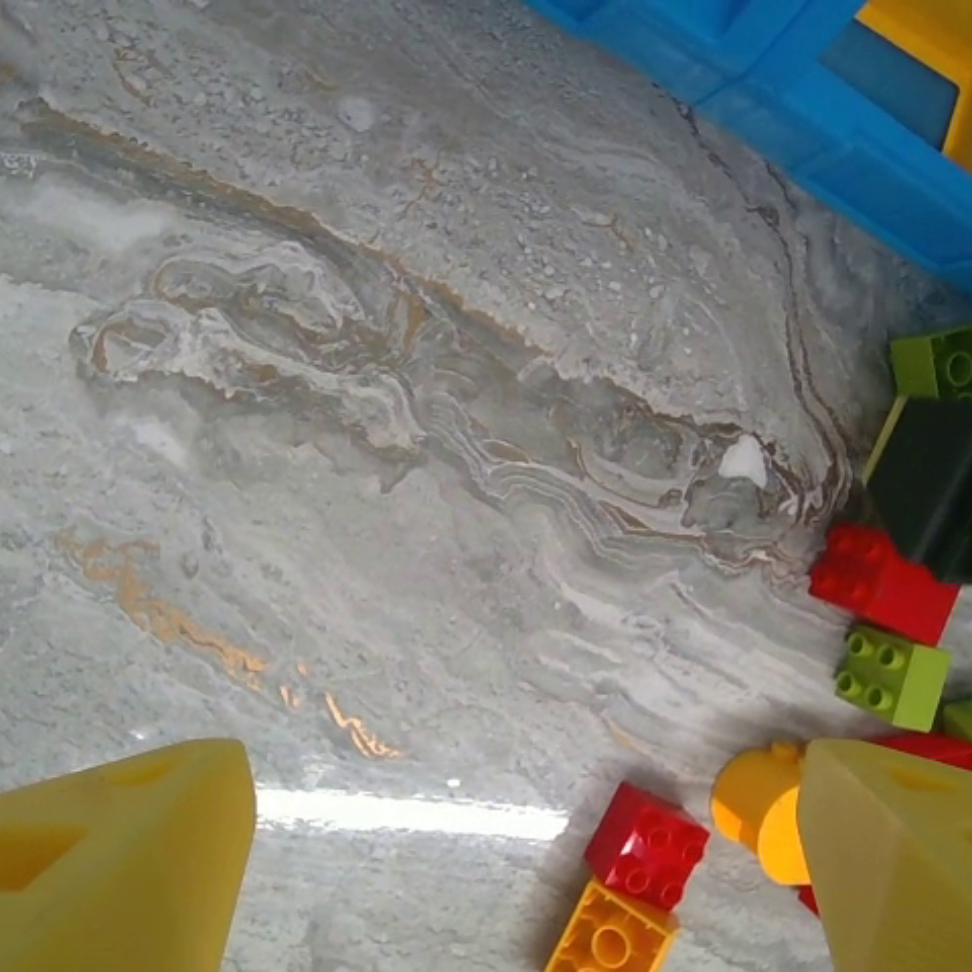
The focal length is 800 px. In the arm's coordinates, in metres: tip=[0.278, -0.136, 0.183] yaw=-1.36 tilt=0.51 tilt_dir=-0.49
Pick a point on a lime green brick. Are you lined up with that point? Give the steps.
Lime green brick: at (889, 677)
Spot straight below the gripper: (343, 566)
Offset right in the image ≈ 0.199 m
Offset up in the image ≈ -0.050 m
Image right, in the arm's axes = (cos(yaw), sin(yaw)) = (cos(-1.36), sin(-1.36)) = (0.209, -0.978)
Image up, in the arm's axes = (-sin(yaw), cos(yaw)) = (0.978, 0.209)
Move = offset right × image right + offset up × image up = 0.199 × (0.209, -0.978) + (-0.050) × (0.978, 0.209) = (-0.007, -0.205) m
Target = tip + move = (0.278, -0.136) + (-0.007, -0.205) = (0.271, -0.341) m
Length of the move = √((-0.007)² + (-0.205)²) = 0.205 m
Lined up (within 0.02 m)? 0.205 ≥ 0.02, so no
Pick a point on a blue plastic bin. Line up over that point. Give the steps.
Blue plastic bin: at (808, 86)
Spot straight below the gripper: (343, 566)
Offset right in the image ≈ 0.124 m
Offset up in the image ≈ 0.141 m
Image right, in the arm's axes = (cos(yaw), sin(yaw)) = (cos(-1.36), sin(-1.36)) = (0.209, -0.978)
Image up, in the arm's axes = (-sin(yaw), cos(yaw)) = (0.978, 0.209)
Move = offset right × image right + offset up × image up = 0.124 × (0.209, -0.978) + 0.141 × (0.978, 0.209) = (0.164, -0.092) m
Target = tip + move = (0.278, -0.136) + (0.164, -0.092) = (0.442, -0.228) m
Length of the move = √(0.164² + (-0.092)²) = 0.188 m
Lined up before the move (within 0.02 m)? 0.188 ≥ 0.02, so no
